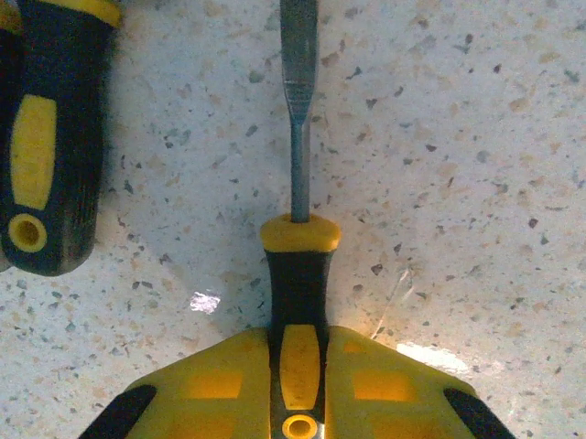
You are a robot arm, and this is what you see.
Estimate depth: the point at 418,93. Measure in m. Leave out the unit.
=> 0.074
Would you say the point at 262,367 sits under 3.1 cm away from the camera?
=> nope
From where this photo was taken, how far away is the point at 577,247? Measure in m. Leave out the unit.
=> 0.081
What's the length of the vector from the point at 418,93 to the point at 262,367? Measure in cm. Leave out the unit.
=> 6.4
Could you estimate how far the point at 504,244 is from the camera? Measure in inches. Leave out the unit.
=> 3.2
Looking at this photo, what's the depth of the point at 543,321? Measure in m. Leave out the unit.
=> 0.086
